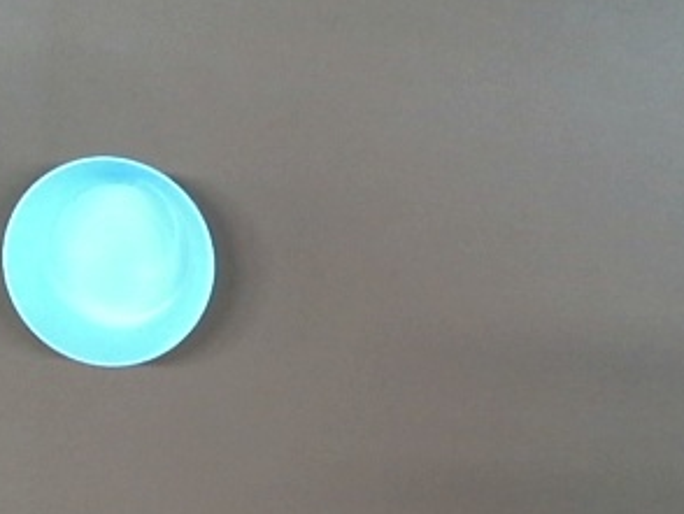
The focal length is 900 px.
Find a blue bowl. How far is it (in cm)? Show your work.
Location: (108, 261)
Edges: (3, 261), (215, 261)
Size in the image = 215 - 3 = 212 px
Physical size ~ 12.1 cm
Distance = focal length * physical size / size in the image = 900 * 12.1 / 212 = 51.4 cm
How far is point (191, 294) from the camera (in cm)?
54.0
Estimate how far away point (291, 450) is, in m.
0.59
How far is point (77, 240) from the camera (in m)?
0.55
